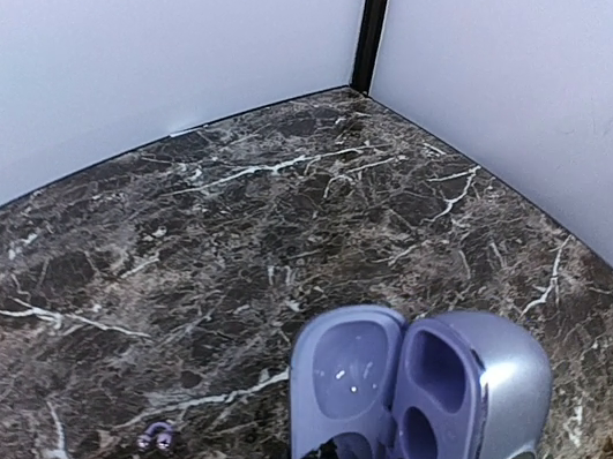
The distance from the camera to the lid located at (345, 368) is 8.3 cm.
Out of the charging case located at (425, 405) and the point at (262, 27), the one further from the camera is the point at (262, 27).
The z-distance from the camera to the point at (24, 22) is 32.9 cm.
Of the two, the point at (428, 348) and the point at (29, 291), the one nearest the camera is the point at (428, 348).
